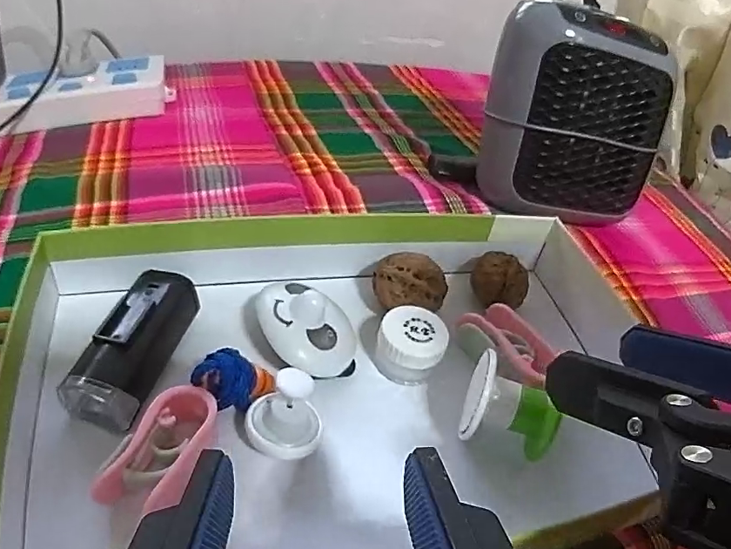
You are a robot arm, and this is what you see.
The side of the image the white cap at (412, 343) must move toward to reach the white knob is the left.
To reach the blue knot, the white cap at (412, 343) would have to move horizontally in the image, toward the left.
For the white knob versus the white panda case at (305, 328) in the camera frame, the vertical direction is down.
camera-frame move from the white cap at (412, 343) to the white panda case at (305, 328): 4 cm to the left, 1 cm up and 0 cm back
